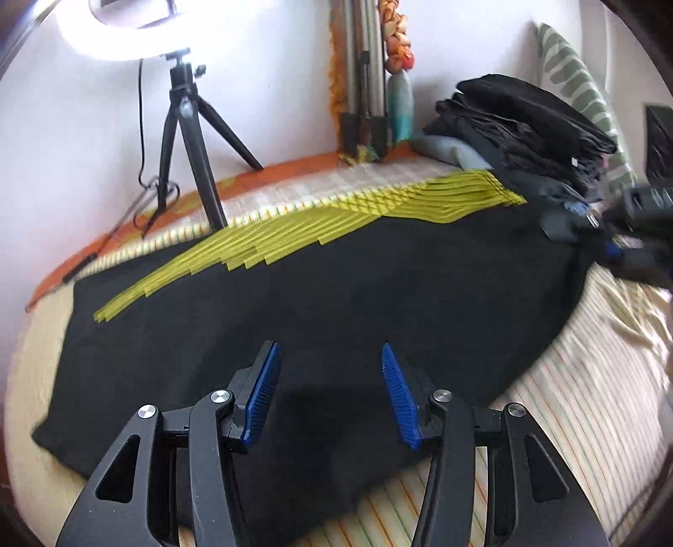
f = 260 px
(1) Checking: how far is point [297, 216] from my camera right now?
Solution: 23 cm.
(2) Depth of point [497, 244] from the viewer?
Solution: 19 cm.
(3) Work out how far point [438, 484] is from the camera's viewpoint.
Solution: 4 cm.
(4) Taking depth into account, what's the distance between point [297, 216] and point [148, 366]?
Solution: 18 cm.
(5) Need to know how much deeper point [402, 291] is than point [516, 445].
Solution: 12 cm.
(6) I need to know if point [352, 407] is closer than 9 cm to the camera. Answer yes or no.
Solution: No.
(7) How much is the distance from point [352, 407] to point [438, 484]?
Solution: 8 cm.
(8) the camera and point [148, 366] less than 23 cm apart? Answer yes or no.
Solution: Yes.
